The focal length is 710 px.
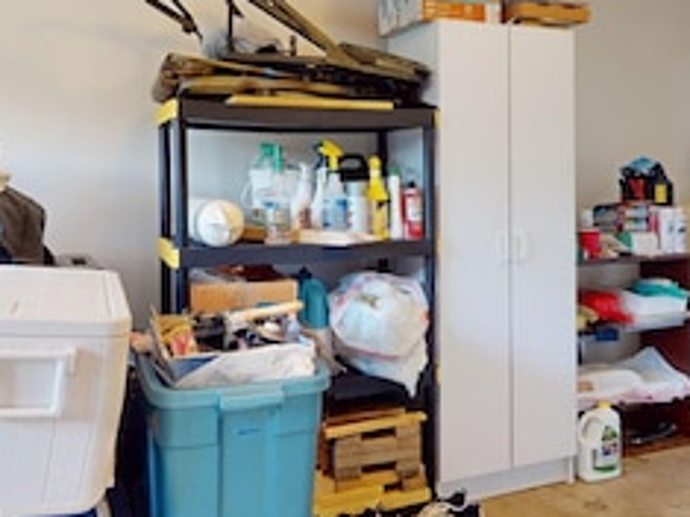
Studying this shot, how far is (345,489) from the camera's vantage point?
2.40 metres

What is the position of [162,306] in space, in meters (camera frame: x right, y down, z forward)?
(-0.65, 0.15, 2.59)

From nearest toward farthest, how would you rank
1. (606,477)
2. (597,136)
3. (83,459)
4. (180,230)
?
(83,459)
(180,230)
(606,477)
(597,136)

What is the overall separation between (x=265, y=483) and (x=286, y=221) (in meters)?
1.08

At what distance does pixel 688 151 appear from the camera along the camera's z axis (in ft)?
12.2

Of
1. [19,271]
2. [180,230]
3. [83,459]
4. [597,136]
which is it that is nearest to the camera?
[83,459]

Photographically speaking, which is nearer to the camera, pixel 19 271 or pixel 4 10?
pixel 19 271

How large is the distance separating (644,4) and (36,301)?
3.33 meters

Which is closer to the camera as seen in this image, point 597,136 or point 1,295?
point 1,295

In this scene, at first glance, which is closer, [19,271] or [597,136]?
[19,271]

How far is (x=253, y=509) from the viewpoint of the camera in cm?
154

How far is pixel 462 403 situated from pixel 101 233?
146cm

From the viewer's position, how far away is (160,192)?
2.69m

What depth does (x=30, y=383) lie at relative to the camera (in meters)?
1.22

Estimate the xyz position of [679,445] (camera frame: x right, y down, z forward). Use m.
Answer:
(1.46, 0.79, 3.24)

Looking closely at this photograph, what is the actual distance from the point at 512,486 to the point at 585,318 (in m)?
0.76

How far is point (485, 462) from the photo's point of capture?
2.71 metres

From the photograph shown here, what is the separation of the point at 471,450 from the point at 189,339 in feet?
4.20

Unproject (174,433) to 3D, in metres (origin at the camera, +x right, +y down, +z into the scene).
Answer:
(-0.34, 0.33, 1.47)

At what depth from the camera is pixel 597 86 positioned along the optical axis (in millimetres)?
3459

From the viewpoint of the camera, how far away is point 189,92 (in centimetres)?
219

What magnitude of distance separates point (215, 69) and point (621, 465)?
223 cm

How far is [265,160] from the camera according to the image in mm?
2489
